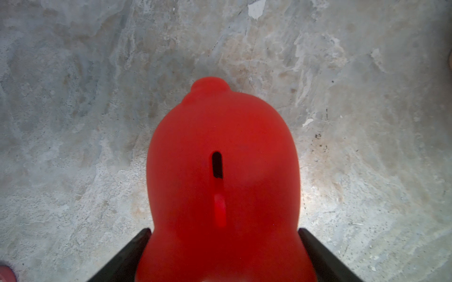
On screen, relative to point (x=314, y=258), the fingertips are higher.
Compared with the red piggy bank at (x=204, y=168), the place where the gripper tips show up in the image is lower.
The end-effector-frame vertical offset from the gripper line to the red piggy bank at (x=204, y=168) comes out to 46 mm up.
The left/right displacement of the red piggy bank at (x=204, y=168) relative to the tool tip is 8 mm left.
